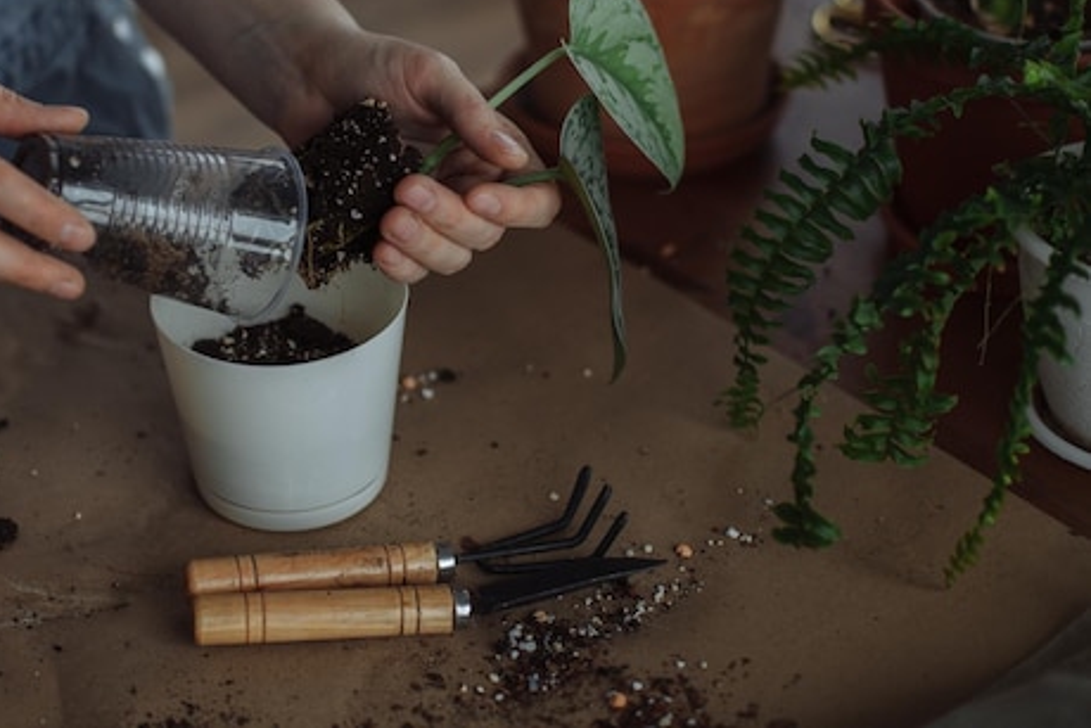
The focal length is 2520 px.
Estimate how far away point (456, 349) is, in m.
1.30
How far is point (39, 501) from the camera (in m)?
1.21
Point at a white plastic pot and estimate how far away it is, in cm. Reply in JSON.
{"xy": [290, 409], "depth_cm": 114.4}
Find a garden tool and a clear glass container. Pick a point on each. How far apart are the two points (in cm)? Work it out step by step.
Garden tool: pixel (397, 582), depth ≈ 113.1 cm
Clear glass container: pixel (181, 214), depth ≈ 109.2 cm
Gap in the image plane ≈ 18.9 cm
Depth gap = 113.1 - 109.2 = 3.9 cm
Total distance = √(gap in the image plane² + depth gap²) = √(18.9² + 3.9²) = 19.3 cm
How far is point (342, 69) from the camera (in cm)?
126.7
